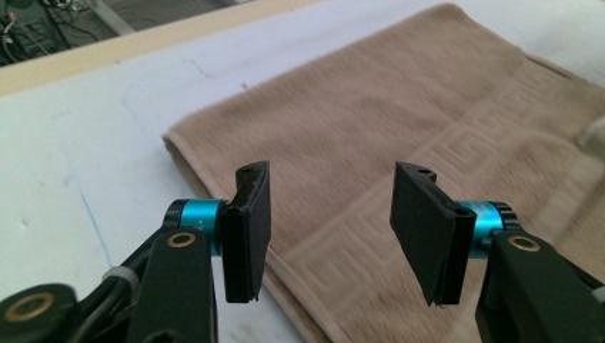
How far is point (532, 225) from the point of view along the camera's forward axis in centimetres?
20.6

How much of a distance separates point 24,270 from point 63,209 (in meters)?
0.04

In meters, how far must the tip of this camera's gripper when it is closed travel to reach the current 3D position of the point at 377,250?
0.09

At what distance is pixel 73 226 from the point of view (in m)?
0.19

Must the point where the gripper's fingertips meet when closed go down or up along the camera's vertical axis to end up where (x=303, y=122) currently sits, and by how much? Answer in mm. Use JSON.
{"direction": "up", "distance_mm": 47}

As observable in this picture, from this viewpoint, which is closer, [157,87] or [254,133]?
[254,133]

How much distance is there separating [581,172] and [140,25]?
177.3 cm

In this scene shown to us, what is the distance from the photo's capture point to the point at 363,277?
0.18 metres

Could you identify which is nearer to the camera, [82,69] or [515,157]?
[515,157]

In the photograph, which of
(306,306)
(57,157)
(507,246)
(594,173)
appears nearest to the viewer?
(507,246)

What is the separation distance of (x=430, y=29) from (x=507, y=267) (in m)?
0.35

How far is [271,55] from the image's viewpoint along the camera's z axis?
1.005 ft

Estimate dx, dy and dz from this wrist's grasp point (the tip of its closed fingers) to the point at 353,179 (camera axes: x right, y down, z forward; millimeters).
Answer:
(26, -2, 106)

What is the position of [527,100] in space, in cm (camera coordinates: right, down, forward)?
(21.0, -6.6, 28.7)

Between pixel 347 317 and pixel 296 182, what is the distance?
0.301 ft

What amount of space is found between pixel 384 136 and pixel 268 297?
15.1 cm

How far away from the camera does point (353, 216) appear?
20.2 cm

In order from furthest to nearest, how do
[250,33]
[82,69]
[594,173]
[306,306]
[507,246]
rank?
[250,33]
[82,69]
[594,173]
[306,306]
[507,246]

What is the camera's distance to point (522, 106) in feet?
0.93

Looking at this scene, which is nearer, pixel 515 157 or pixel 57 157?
pixel 57 157

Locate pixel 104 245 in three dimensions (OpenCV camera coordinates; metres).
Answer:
(-0.116, 0.043, 0.180)

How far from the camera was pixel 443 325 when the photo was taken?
0.17 metres

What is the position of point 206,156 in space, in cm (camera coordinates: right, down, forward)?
(-6.9, -1.1, 22.2)

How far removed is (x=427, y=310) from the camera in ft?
0.55

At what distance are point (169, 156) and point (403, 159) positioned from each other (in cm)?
17.2

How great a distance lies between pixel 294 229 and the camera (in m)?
0.19

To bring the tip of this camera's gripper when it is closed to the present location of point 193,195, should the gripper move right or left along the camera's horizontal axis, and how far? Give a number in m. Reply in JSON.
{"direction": "left", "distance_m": 0.082}
